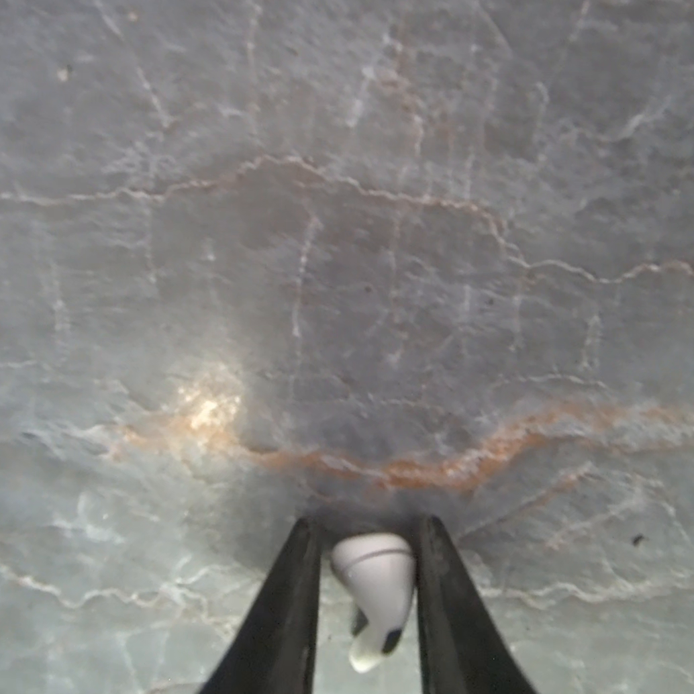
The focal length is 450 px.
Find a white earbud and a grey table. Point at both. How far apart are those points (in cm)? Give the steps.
White earbud: at (374, 578), depth ≈ 9.1 cm
Grey table: at (343, 177), depth ≈ 8.2 cm
Difference in the image plane ≈ 7.4 cm
Depth difference = 9.1 - 8.2 = 0.9 cm
Straight-line distance = sqrt(difference in the image plane^2 + depth difference^2) = sqrt(7.4^2 + 0.9^2) = 7.5 cm
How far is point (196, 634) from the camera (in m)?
0.10
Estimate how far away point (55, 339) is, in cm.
8.7
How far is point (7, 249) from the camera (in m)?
0.08
